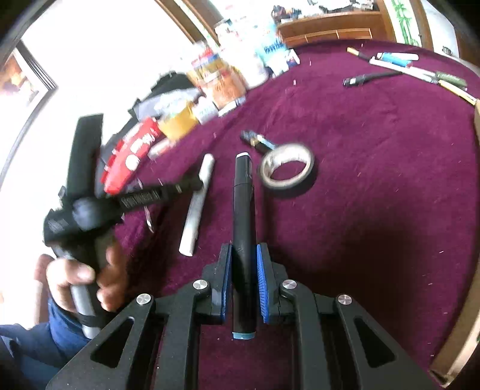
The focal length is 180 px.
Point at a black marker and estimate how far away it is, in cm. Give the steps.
Location: (243, 210)
Edge pixels: (232, 246), (256, 245)
Span in the image = √((256 − 232)² + (246 − 245)²) = 24 px
True span ≈ 1.6 cm
Distance from the camera = focal length × true span / span in the image = 180 × 1.6 / 24 = 12.0 cm
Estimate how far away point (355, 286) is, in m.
0.098
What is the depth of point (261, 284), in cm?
8.7
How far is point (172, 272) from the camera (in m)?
0.187
